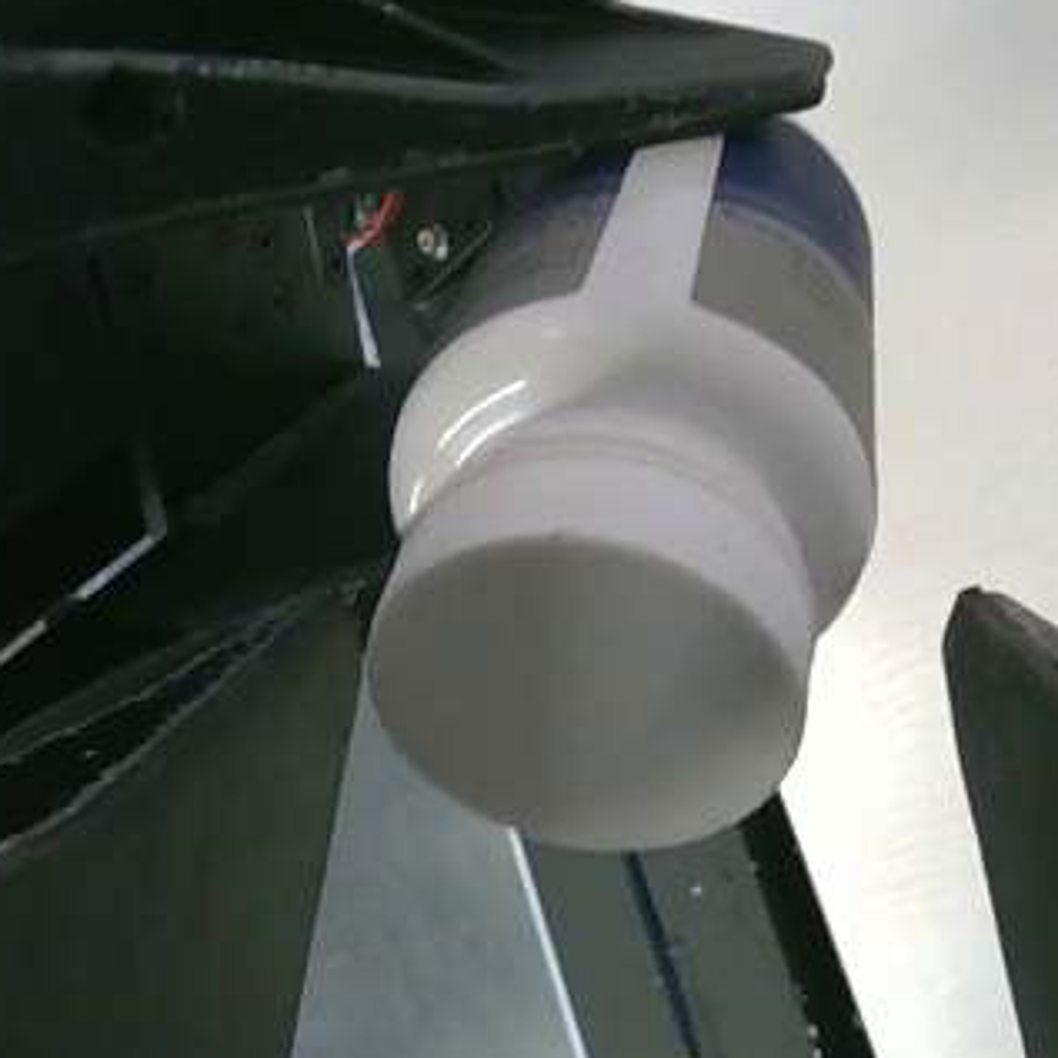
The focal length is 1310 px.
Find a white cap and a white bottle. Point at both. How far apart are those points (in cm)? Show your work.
White cap: at (592, 642), depth ≈ 10.9 cm
White bottle: at (635, 468), depth ≈ 10.7 cm
Difference across the image ≈ 1.5 cm
Depth difference = 10.9 − 10.7 = 0.2 cm
Total distance = √(difference across the image² + depth difference²) = √(1.5² + 0.2²) = 1.5 cm
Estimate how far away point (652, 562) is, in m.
0.103
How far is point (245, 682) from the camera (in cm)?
11.2
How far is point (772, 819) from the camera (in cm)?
44.4
